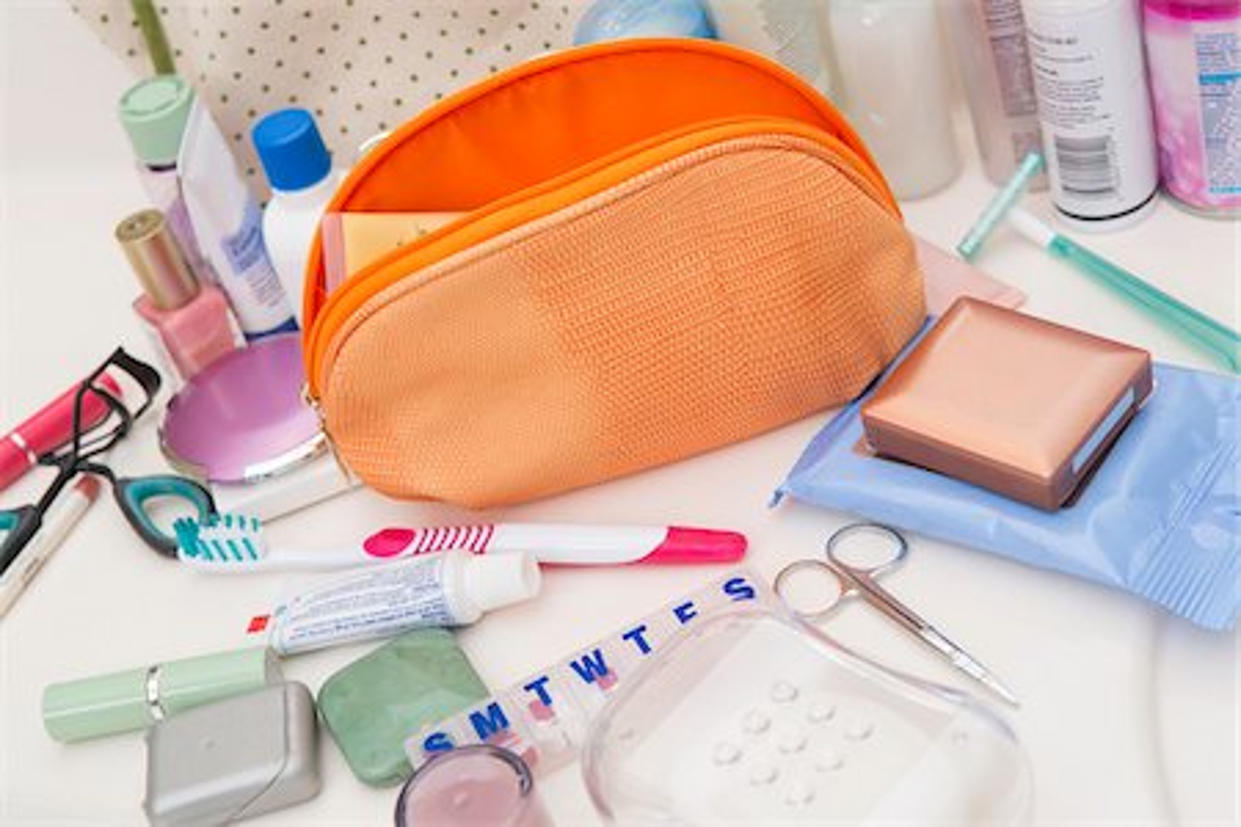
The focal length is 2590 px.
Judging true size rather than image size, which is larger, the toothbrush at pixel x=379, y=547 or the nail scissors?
The toothbrush.

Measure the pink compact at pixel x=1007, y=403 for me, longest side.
Roughly 0.088m.

